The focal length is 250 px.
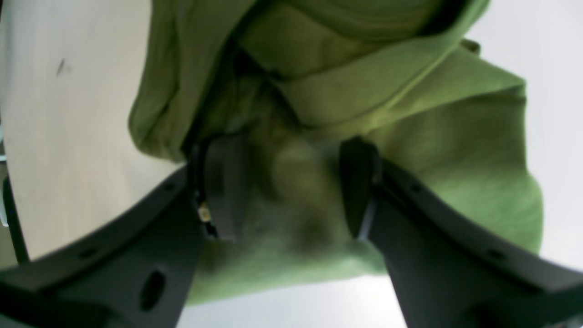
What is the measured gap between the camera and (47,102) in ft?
0.70

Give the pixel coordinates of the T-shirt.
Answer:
(365, 82)

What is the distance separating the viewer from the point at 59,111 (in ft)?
0.69
